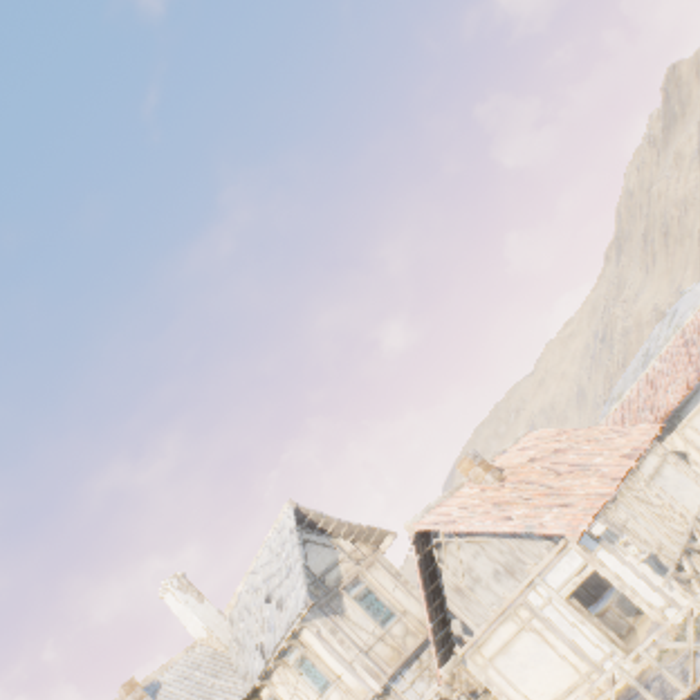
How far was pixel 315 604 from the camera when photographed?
2111 cm

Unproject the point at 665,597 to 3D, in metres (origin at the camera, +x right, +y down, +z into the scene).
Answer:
(6.76, 5.36, 14.84)

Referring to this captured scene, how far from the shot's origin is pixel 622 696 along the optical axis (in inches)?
596

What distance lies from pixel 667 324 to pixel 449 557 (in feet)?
86.5

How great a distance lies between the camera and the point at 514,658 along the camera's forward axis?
17.3 meters

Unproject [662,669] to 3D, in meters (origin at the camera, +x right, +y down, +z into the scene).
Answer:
(5.29, 5.43, 11.62)

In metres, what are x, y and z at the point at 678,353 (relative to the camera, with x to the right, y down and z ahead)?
(11.15, 0.24, 24.11)

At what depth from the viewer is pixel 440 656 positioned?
17.6 metres

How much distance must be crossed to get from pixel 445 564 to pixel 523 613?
2224 mm

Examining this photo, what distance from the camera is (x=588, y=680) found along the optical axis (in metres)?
16.3

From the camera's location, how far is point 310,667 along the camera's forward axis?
68.9ft

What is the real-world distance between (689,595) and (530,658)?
464cm

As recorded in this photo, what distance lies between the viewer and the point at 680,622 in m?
14.8

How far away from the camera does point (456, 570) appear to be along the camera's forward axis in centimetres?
1770

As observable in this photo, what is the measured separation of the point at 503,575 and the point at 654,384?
36.2 feet

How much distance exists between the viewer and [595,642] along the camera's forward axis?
52.5ft
